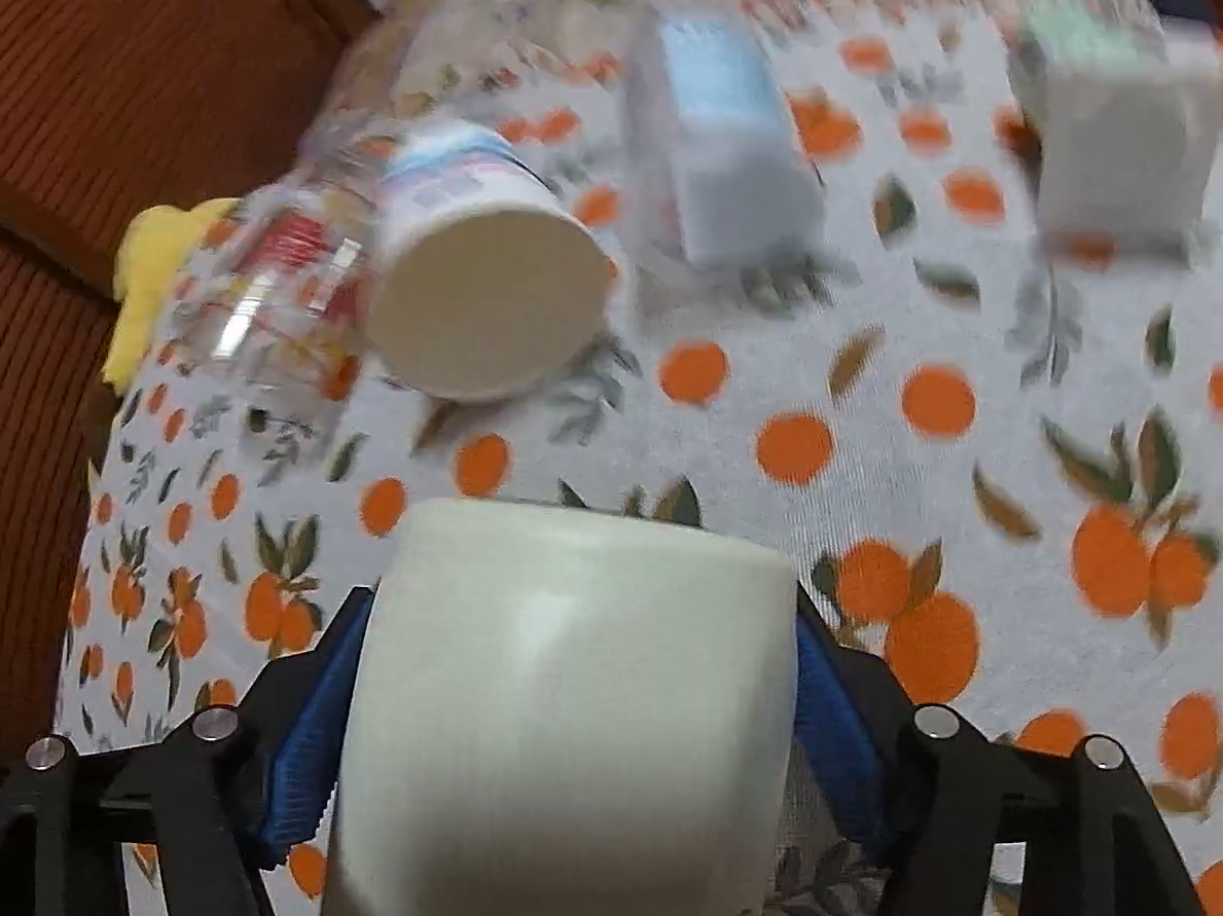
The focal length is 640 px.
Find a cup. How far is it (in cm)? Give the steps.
Location: (488, 295)
Edge pixels: (377, 252), (609, 277)
Apparent size = sqrt((609 - 377)^2 + (277 - 252)^2) = 233 px
True size: about 6.5 cm
Distance = focal length * true size / apparent size = 640 * 6.5 / 233 = 17.9 cm
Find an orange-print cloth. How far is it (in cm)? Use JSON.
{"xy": [1093, 485], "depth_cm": 12.0}
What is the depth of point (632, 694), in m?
0.081
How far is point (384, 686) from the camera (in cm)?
8.4
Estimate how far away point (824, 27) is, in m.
0.217
